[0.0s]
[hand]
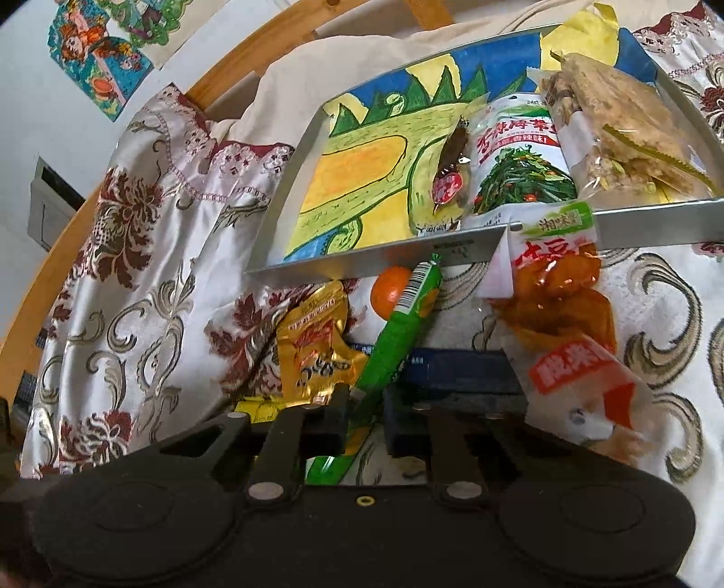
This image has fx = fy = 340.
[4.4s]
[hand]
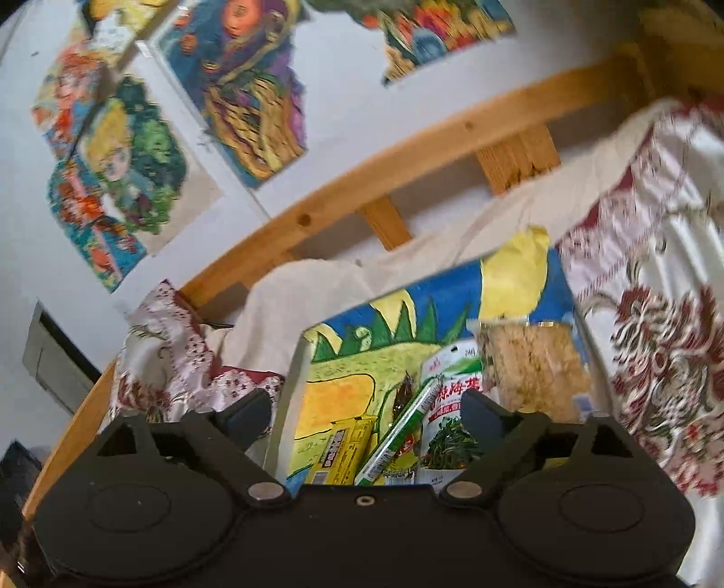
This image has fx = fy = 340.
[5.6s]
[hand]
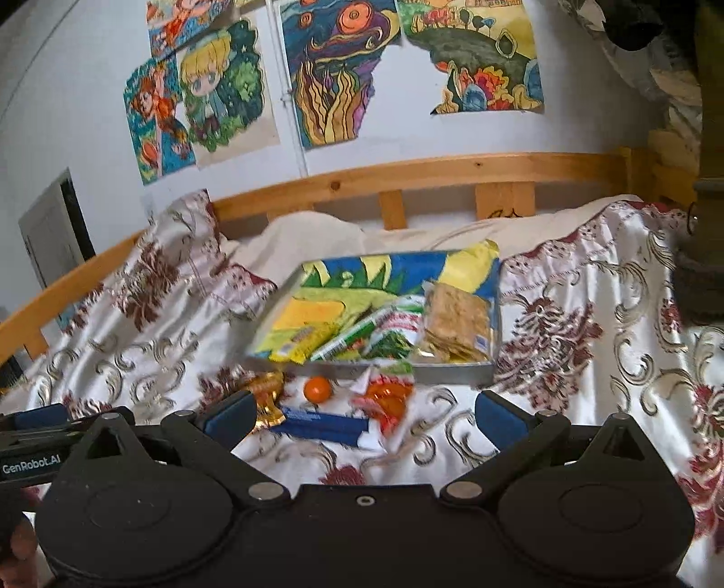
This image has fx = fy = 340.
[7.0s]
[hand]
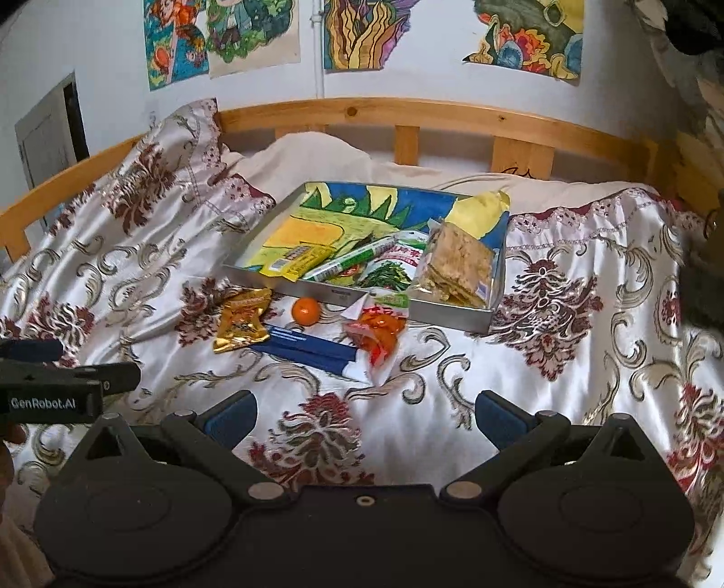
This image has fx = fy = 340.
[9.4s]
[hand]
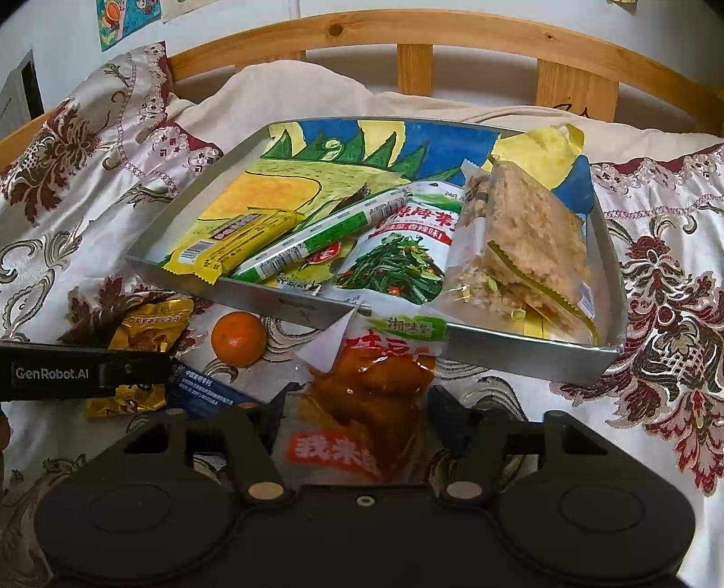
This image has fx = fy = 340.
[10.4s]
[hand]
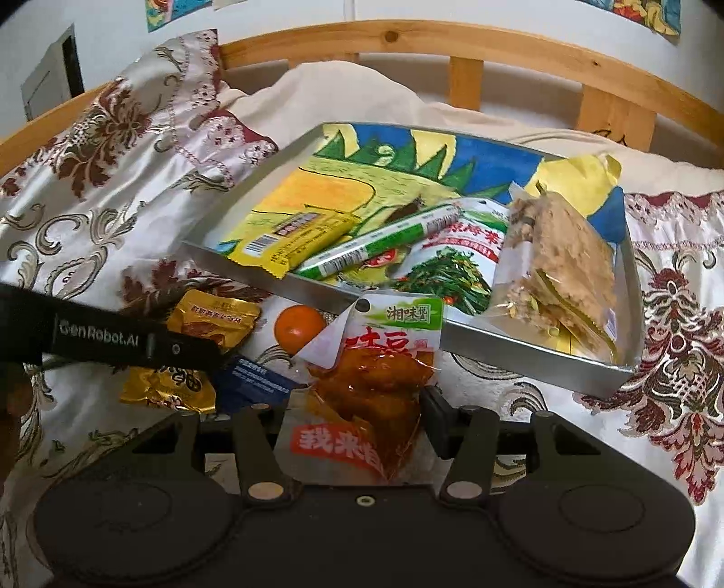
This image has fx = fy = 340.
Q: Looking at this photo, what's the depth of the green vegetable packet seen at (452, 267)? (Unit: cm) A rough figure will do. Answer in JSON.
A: {"answer_cm": 22}
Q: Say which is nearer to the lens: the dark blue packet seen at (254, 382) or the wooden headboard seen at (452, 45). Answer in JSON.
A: {"answer": "dark blue packet"}
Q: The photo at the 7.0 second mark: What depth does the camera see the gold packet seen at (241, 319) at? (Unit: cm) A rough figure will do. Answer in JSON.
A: {"answer_cm": 38}
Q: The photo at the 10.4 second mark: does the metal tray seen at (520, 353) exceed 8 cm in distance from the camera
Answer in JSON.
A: {"answer": true}
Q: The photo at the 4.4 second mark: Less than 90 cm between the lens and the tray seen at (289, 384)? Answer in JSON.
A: {"answer": true}
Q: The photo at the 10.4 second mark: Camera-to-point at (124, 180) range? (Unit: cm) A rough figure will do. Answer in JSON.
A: {"answer_cm": 33}
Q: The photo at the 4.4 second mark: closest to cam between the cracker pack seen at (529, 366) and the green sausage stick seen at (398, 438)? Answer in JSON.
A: {"answer": "cracker pack"}
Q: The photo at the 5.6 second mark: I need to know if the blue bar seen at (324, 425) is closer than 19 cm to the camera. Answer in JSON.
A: {"answer": false}
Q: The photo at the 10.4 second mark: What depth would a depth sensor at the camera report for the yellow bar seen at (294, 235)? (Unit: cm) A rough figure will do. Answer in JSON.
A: {"answer_cm": 24}
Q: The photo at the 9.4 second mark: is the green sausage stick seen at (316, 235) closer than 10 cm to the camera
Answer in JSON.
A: {"answer": false}
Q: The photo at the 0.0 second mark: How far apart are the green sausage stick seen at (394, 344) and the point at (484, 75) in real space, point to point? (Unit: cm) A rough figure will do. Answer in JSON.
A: {"answer_cm": 29}
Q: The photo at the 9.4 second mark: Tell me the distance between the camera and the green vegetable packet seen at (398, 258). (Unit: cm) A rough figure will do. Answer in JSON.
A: {"answer_cm": 20}
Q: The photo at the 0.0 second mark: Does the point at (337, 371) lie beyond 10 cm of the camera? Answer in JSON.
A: {"answer": true}
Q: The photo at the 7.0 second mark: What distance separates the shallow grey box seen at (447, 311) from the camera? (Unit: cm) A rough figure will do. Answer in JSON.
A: {"answer_cm": 34}
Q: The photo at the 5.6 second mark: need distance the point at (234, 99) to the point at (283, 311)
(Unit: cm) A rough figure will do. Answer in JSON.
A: {"answer_cm": 54}
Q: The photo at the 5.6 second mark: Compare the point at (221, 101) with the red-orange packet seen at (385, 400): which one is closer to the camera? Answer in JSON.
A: {"answer": "red-orange packet seen at (385, 400)"}
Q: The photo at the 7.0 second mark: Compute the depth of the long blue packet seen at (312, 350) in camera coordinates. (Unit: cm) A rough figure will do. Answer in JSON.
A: {"answer_cm": 34}
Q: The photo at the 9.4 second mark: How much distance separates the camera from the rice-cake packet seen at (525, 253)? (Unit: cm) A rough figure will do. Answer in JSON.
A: {"answer_cm": 14}
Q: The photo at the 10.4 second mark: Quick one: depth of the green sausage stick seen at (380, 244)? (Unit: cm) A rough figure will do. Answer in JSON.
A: {"answer_cm": 24}
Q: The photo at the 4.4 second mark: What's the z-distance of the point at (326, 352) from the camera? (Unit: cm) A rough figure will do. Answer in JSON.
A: {"answer_cm": 47}
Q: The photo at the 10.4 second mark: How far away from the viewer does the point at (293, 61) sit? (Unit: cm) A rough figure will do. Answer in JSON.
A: {"answer_cm": 43}
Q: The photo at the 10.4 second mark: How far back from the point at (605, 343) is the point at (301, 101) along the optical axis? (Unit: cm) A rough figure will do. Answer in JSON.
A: {"answer_cm": 22}
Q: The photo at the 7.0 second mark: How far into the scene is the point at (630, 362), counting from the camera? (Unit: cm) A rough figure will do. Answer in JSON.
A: {"answer_cm": 27}
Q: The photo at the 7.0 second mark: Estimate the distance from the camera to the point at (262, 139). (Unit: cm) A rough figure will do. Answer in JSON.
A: {"answer_cm": 66}
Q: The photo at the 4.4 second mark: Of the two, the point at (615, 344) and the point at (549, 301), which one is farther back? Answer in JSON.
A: {"answer": "point at (549, 301)"}
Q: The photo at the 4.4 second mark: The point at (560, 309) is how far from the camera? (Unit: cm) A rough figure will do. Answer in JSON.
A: {"answer_cm": 28}
